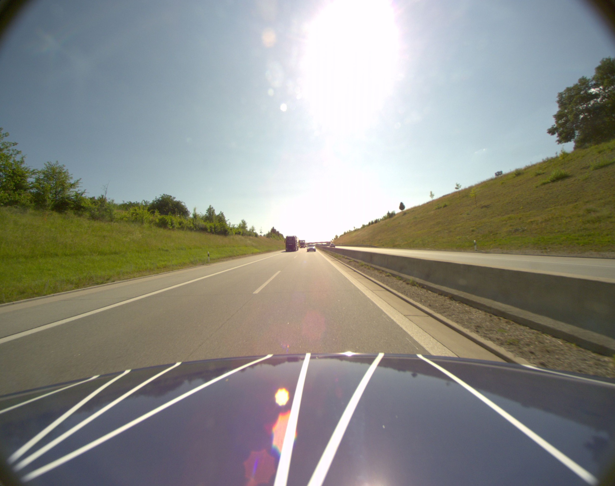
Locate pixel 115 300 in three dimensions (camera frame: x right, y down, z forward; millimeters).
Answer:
(-6570, 1854, 7337)

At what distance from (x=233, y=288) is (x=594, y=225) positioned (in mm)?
25844

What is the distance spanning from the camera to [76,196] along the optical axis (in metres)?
18.6

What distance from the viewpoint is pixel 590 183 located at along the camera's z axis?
925 inches

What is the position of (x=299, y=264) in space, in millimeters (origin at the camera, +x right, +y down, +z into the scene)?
(-709, 1564, 17234)

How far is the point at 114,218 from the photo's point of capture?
21325 mm

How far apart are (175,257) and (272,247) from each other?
47316 millimetres

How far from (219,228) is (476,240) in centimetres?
4205

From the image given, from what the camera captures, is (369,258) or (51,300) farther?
(369,258)

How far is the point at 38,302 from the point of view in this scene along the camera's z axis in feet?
25.2

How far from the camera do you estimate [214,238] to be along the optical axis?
34.9 m

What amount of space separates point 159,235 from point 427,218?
188 ft

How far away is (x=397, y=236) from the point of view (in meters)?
53.8

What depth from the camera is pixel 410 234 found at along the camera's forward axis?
158ft

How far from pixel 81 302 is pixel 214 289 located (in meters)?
4.09

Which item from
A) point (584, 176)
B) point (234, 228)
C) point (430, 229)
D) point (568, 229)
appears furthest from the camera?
point (234, 228)

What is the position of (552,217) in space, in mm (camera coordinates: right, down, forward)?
(23319, -2689, 20708)

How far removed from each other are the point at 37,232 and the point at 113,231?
5.40 metres

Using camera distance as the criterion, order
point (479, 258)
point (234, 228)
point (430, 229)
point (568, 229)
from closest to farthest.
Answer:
point (479, 258)
point (568, 229)
point (430, 229)
point (234, 228)

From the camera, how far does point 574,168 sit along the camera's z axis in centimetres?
3141

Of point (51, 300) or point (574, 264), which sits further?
point (574, 264)

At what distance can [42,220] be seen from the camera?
14796mm

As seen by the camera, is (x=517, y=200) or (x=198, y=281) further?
(x=517, y=200)
